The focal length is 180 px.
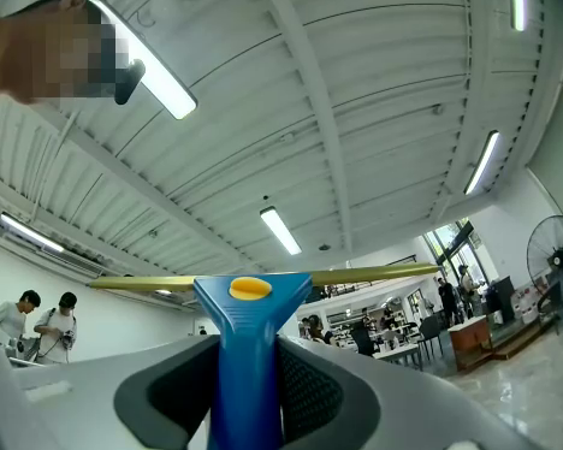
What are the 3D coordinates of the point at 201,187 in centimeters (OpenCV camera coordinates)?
(-90.6, -45.7, 196.3)

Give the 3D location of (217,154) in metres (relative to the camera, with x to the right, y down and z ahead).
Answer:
(-0.617, -0.716, 1.702)

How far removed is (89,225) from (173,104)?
8.357 ft

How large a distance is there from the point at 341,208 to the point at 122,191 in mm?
2849

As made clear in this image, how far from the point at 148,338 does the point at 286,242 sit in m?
4.659

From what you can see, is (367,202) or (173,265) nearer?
(367,202)

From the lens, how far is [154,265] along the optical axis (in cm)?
315.4

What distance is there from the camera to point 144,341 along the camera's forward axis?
3382 mm

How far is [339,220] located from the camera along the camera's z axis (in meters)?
3.044

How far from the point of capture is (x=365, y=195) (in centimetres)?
263.7

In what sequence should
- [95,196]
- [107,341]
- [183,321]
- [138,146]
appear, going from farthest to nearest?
[183,321] → [107,341] → [95,196] → [138,146]

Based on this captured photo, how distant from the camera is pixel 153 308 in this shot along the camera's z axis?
4.019 meters

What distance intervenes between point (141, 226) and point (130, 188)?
94.3 centimetres

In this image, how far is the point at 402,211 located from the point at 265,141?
277.9cm

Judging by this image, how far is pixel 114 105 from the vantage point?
1.022 m

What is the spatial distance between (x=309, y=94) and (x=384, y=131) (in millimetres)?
973

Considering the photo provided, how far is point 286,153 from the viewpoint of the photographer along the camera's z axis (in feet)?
6.143

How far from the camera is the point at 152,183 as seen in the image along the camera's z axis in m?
1.754

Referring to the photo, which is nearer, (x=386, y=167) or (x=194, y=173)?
(x=194, y=173)

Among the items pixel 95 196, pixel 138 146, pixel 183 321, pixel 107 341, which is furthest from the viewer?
pixel 183 321

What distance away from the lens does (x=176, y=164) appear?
166.0 centimetres

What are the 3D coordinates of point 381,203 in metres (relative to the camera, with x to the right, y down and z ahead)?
(1.624, -0.363, 2.857)

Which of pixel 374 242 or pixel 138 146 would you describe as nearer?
pixel 138 146
